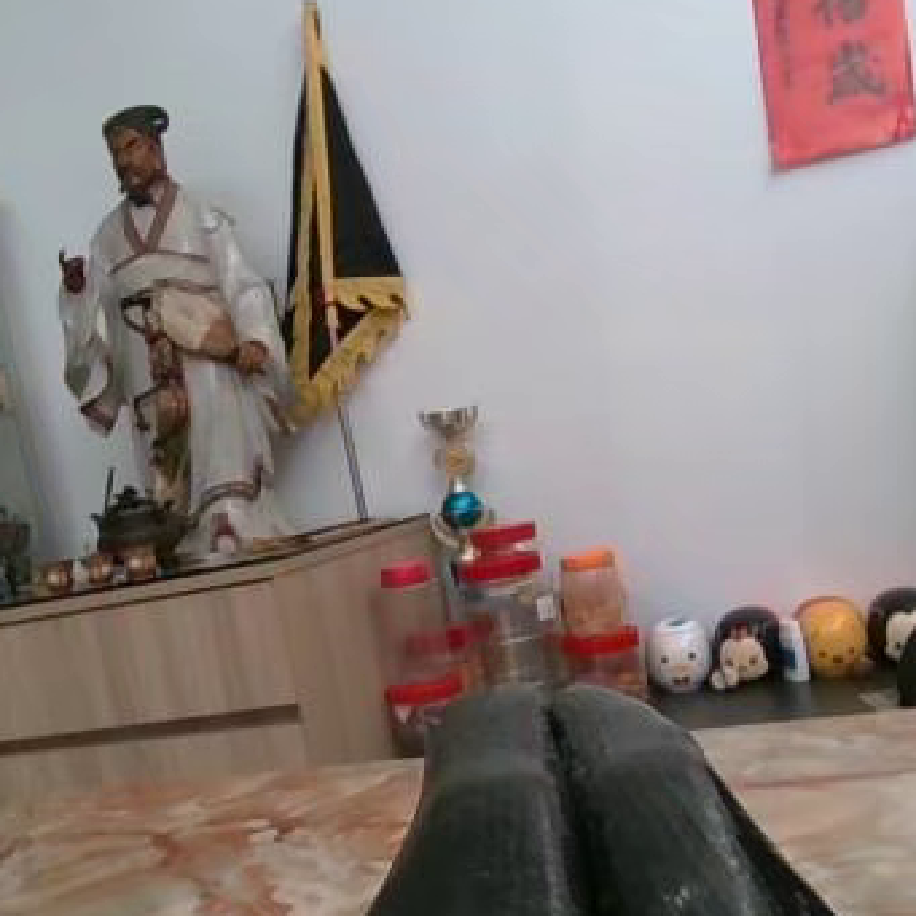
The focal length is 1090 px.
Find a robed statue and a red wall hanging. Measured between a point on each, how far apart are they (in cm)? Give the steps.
Robed statue: at (184, 329), depth ≈ 153.4 cm
Red wall hanging: at (831, 63), depth ≈ 150.7 cm
Gap across the image ≈ 97.2 cm
Depth gap = 153.4 − 150.7 = 2.7 cm
Straight-line distance = √(gap across the image² + depth gap²) = √(97.2² + 2.7²) = 97.2 cm
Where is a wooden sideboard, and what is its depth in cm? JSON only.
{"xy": [149, 675], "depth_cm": 130.1}
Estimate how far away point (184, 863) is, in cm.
74.4
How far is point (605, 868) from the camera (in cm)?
7.0
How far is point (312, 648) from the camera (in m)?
1.28
